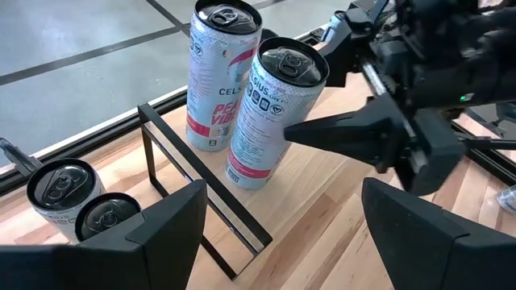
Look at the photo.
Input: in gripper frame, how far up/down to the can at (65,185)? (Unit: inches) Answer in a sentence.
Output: The up/down move of the end effector in its own frame that lines it up with the can at (65,185) is 2.3 inches down.
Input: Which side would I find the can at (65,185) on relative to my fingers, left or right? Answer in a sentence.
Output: In this image, the can at (65,185) sits on the gripper's left.
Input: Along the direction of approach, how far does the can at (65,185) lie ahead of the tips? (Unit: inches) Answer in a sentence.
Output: For the fingertips to be even with the can at (65,185), the arm must advance 4.5 inches.
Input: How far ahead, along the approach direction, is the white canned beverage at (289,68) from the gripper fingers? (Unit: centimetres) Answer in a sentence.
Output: In the pointing direction, the distance still to close between the jaws and the white canned beverage at (289,68) is 8.8 centimetres.
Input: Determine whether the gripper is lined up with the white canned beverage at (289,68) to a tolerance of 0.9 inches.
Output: Nope
